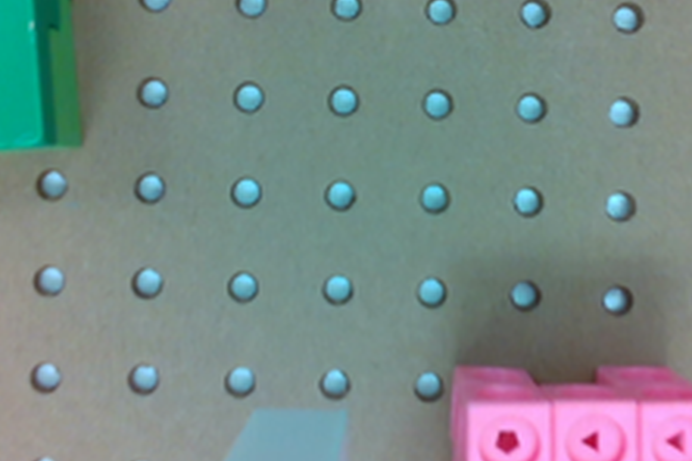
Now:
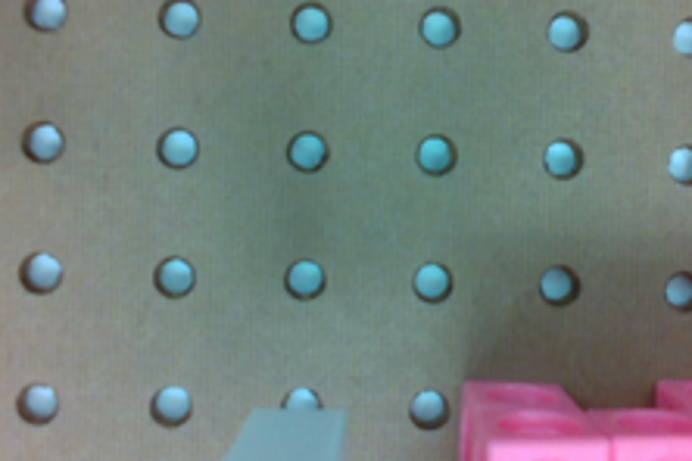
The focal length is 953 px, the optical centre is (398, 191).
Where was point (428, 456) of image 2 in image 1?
[428, 421]
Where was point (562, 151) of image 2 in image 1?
[528, 195]
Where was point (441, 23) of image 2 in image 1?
[439, 100]
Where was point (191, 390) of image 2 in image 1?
[254, 371]
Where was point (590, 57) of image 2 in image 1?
[548, 127]
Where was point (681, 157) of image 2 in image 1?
[615, 200]
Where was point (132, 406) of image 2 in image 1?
[212, 381]
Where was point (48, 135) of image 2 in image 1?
[153, 182]
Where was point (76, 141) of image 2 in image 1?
[173, 187]
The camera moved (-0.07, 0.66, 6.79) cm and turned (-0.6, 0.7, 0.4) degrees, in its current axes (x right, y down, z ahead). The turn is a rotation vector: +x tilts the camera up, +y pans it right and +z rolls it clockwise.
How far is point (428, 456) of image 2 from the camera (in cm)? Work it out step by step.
Match in image 1: (428, 421)
Lens distortion: small
Without the rotation = (428, 421) rotated by (0.6, -0.7, -0.4) degrees = (418, 410)
Shift in y = 410 - 456 = -46 px
Pixels from centre = 410 - 191 = 219 px
Depth = (focal length × move down - pixels from centre × move ahead) / shift = (953 × 0.66 - 219 × 6.79) / (-46) = (628.98 - 1487.01) / (-46) = -858.03 / (-46) = 18.7 cm
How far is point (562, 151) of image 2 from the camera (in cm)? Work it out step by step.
Match in image 1: (528, 195)
Lens distortion: small
Without the rotation = (528, 195) rotated by (0.6, -0.7, -0.4) degrees = (516, 184)
Shift in x = 516 - 562 = -46 px
Pixels from centre = 516 - 398 = 118 px
Depth = (focal length × move right - pixels from centre × move ahead) / shift = (953 × (-0.07) - 118 × 6.79) / (-46) = (-66.71 - 801.22) / (-46) = -867.93 / (-46) = 18.9 cm
